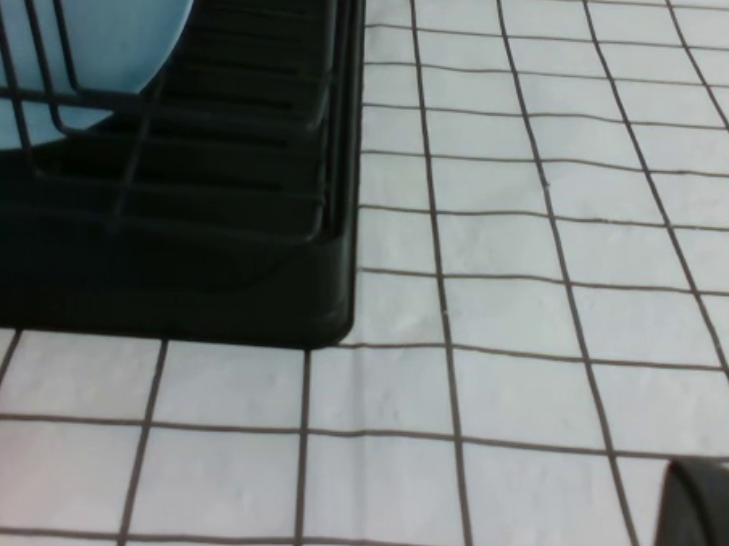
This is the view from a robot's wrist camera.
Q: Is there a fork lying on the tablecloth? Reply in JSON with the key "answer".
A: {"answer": "no"}
Q: Judging from the image, how far is the point at (34, 136) from the rack at (233, 197)?
A: 8.4 cm.
Q: What's the range from the camera to the rack at (233, 197)?
A: 37.2 cm.
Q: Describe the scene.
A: A black dish rack with a tray sits at the upper left, holding a light blue dish. It rests on a white surface with a dark grid pattern that is slightly wrinkled and otherwise mostly bare. Part of a dark object, probably the gripper, shows at the lower right edge.
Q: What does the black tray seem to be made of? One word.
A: Plastic
